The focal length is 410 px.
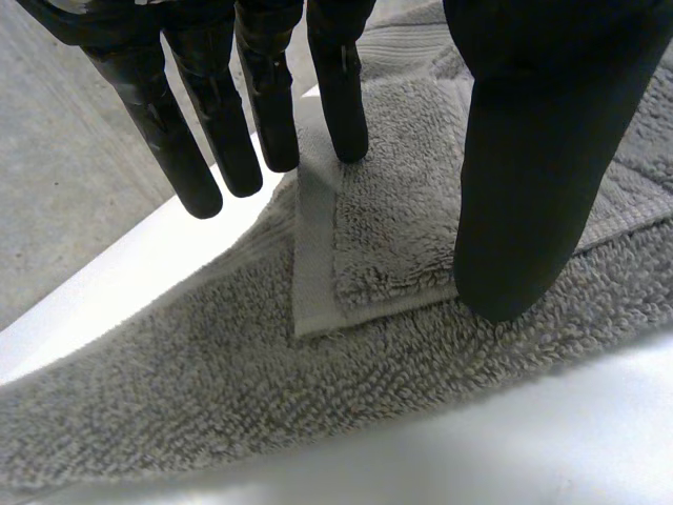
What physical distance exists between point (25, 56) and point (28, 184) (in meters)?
0.135

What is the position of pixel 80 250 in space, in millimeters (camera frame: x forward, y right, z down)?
(476, -298, -6)

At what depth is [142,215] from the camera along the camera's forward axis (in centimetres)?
52.0

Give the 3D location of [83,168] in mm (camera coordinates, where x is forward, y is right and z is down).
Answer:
(475, -294, -101)

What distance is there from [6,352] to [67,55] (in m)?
0.325

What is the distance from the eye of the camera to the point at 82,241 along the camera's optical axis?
18.77 inches

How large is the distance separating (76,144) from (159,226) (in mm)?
131

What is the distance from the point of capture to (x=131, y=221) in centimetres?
51.2

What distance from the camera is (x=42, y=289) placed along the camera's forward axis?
0.452m

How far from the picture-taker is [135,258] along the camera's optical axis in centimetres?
43.7

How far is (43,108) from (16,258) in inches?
6.48

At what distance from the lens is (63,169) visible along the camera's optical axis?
18.16 inches

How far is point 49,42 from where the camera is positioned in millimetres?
448

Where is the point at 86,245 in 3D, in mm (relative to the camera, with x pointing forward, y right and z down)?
(479, -293, -12)

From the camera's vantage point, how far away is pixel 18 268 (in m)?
0.437

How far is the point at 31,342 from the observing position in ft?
1.248
